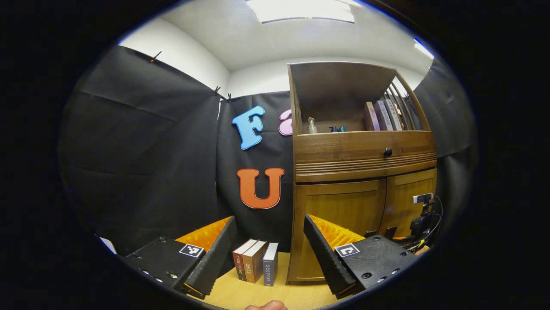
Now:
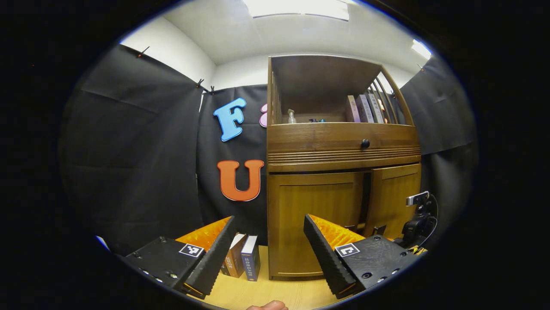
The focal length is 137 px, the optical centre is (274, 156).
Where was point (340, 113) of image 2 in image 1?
[359, 120]
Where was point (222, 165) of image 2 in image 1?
[242, 174]
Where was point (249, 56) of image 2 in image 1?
[262, 63]
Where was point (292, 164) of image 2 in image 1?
[319, 174]
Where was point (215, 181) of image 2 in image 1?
[234, 189]
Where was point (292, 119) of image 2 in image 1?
[312, 127]
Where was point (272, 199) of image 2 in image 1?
[298, 208]
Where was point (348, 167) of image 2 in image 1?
[372, 175]
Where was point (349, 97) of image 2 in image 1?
[368, 103]
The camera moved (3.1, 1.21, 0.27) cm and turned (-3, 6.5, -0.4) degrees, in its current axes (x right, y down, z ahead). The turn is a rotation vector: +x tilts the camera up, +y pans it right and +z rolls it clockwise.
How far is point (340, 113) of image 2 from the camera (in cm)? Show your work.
Match in image 1: (359, 120)
Lens distortion: too large to triangulate
Depth ≈ 76.2 cm
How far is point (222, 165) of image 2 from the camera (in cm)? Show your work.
Match in image 1: (242, 174)
Lens distortion: small
Corrected for the turn = (242, 174) rotated by (3, -6.5, 0.4) degrees = (225, 167)
Disparity in x = 225 − 222 = 3 px, too small to triangulate
Depth ≈ 85.9 cm
